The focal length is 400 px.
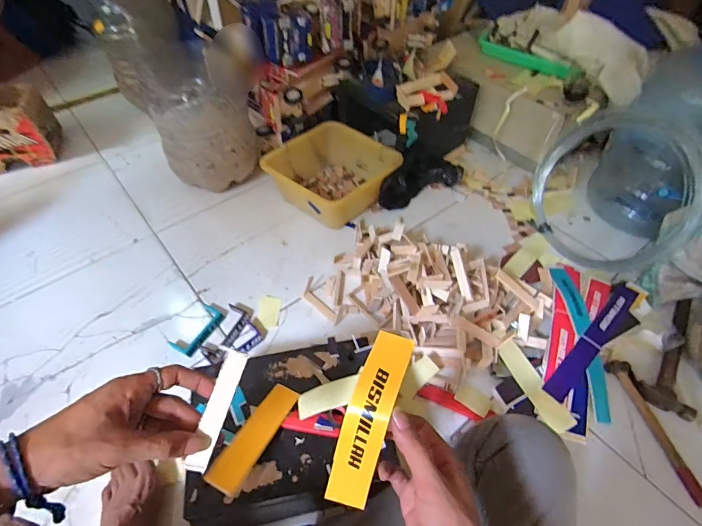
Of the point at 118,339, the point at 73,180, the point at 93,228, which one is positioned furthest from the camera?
the point at 73,180

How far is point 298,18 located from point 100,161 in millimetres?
723

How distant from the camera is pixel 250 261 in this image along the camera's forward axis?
3.057 ft

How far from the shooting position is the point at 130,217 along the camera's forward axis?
1.024 m

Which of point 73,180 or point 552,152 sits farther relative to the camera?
point 73,180

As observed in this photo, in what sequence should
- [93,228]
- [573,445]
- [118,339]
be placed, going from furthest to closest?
[93,228] > [118,339] > [573,445]

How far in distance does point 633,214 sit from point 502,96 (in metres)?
0.429

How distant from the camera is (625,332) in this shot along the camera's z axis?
78.5cm

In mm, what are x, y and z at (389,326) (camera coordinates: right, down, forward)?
(74, 123, 777)

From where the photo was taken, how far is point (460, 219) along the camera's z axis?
1002 millimetres

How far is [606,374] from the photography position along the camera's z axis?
73.6cm

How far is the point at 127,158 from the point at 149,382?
42.20 inches

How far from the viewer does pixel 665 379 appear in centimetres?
72.8

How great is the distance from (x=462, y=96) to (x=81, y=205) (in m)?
1.049

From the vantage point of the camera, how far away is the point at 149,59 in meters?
1.195

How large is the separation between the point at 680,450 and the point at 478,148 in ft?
2.792

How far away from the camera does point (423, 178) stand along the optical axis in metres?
1.060

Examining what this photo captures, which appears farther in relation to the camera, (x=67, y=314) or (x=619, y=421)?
(x=67, y=314)

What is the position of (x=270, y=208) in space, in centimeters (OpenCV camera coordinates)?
(-20.9, -14.0, 103.3)

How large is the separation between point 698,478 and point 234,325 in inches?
33.06

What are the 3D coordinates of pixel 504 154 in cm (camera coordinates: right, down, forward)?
(44.2, -31.4, 115.2)

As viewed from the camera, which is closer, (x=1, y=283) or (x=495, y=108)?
(x=1, y=283)

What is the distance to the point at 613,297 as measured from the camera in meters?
0.819
